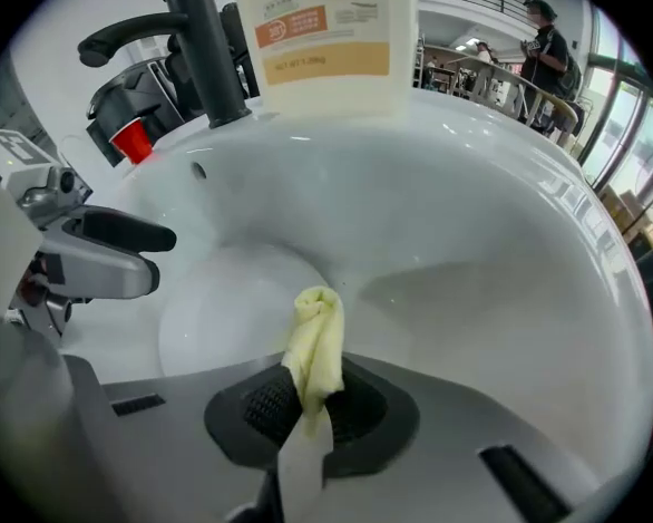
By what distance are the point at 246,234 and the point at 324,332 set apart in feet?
0.406

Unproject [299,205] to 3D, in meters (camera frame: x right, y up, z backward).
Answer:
(-0.018, 0.038, -0.110)

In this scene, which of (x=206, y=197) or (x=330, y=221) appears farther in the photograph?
(x=206, y=197)

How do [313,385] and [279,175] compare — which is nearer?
[313,385]

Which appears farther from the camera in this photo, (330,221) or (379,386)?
(330,221)

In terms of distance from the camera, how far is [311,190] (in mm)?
99

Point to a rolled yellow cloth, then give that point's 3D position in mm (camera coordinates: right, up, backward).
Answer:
[317, 338], at (-5, -44, -90)

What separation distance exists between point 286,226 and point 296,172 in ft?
0.151

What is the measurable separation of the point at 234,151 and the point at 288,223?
0.069 m

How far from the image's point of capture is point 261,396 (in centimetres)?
5.7

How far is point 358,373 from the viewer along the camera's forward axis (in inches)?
2.82

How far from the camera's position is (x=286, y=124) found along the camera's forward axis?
8.4 centimetres

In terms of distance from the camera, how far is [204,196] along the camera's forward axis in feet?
0.487

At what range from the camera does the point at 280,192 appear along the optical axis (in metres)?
0.110

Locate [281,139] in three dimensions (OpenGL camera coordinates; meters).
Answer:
(-0.026, 0.072, -0.085)

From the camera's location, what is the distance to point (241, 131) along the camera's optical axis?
9.7cm

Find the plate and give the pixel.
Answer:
(224, 310)

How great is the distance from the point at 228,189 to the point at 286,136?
0.255 ft

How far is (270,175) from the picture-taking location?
0.104 metres
